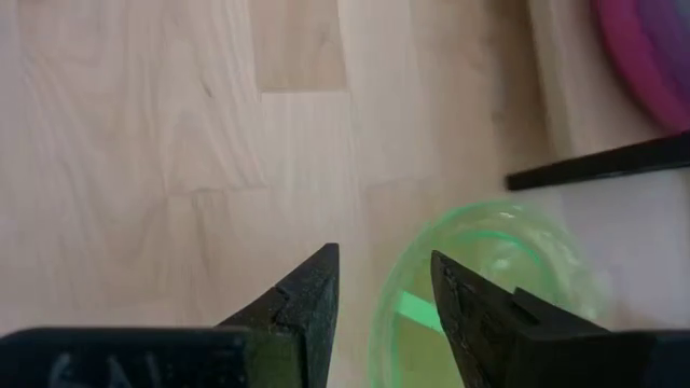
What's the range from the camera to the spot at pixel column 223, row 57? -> Estimated at 16.4 centimeters.
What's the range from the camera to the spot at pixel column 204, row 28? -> Estimated at 16.2 centimeters.
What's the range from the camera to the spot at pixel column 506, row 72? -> Estimated at 22.3 centimeters.
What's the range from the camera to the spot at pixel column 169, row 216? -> Estimated at 15.0 centimeters.
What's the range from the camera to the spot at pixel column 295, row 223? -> Estimated at 16.9 centimeters.
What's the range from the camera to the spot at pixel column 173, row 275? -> Estimated at 14.9 centimeters.
